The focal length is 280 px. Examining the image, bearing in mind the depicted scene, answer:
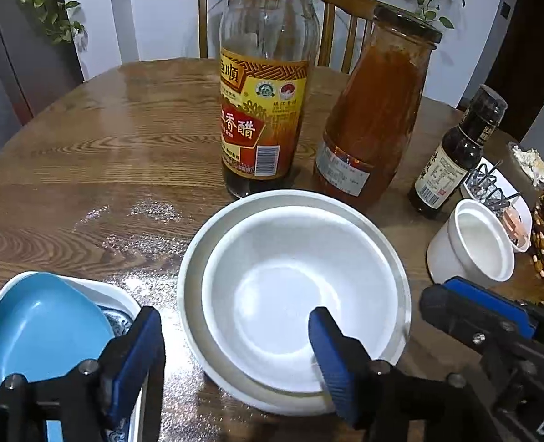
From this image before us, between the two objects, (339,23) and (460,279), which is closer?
(460,279)

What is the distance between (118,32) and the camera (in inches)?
34.58

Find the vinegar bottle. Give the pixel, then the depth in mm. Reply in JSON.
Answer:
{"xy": [265, 116], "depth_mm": 180}

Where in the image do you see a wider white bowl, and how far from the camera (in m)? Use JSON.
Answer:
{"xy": [192, 261], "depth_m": 0.157}

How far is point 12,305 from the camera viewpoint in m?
0.141

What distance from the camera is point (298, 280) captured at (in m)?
0.209

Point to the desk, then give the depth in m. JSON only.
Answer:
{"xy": [78, 161], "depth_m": 0.272}

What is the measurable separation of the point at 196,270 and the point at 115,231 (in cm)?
12.0

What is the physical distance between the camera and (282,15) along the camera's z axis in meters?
0.129

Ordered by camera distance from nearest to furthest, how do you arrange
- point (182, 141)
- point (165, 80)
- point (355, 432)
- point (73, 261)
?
1. point (355, 432)
2. point (73, 261)
3. point (182, 141)
4. point (165, 80)

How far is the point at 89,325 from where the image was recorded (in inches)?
5.98

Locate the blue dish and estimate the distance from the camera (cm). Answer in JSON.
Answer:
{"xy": [42, 334], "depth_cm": 14.5}

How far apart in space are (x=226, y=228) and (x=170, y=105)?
266mm

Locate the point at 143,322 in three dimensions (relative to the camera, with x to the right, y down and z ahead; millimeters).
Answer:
(-48, 38, 92)

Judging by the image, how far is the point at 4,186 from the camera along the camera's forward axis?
23.8 cm

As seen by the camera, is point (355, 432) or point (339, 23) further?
point (339, 23)

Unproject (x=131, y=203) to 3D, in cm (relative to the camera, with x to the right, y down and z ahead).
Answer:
(-13.5, -1.8, 24.5)

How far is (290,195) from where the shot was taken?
195 mm

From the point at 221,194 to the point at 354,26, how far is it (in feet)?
3.453

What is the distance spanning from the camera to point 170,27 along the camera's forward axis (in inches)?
40.04

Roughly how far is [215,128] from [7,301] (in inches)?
11.50
